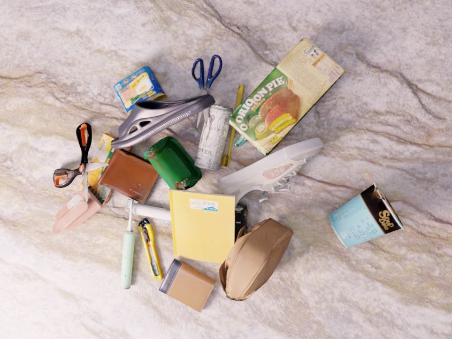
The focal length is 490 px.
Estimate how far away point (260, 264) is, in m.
0.980
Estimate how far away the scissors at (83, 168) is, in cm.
115.8
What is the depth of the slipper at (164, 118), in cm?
109.1
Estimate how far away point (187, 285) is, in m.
1.135
